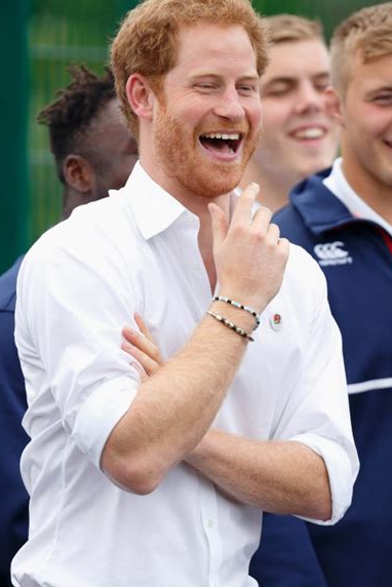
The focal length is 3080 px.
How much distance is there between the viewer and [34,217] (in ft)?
49.2

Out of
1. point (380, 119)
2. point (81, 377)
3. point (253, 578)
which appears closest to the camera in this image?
point (81, 377)

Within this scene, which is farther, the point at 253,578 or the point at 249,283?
the point at 253,578

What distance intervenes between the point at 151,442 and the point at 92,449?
0.46 feet

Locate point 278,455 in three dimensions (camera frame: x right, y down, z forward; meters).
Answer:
(0.18, 0.34, 6.53)

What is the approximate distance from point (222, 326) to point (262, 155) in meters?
6.02

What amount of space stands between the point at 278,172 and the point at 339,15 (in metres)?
3.98

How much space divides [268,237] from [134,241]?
33 cm

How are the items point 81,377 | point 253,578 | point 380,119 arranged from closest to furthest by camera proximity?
point 81,377
point 253,578
point 380,119

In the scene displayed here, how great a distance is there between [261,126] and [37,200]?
8.17m

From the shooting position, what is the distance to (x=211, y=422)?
5.98 meters

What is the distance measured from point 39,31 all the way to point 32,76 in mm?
274

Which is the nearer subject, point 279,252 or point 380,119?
point 279,252

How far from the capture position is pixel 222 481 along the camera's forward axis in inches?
251

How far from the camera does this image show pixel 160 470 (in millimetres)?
5830

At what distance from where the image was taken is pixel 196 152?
21.5 feet

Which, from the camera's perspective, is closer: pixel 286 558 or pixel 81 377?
pixel 81 377

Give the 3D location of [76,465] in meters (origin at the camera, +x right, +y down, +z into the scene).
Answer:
(-0.24, 0.35, 6.29)

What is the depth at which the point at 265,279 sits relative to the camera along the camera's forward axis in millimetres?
6294

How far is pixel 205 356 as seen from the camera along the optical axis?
597cm

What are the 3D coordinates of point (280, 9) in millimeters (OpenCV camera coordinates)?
(433, -1450, 15740)

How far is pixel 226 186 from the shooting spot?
662 cm

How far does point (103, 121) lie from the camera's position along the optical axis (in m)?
9.80
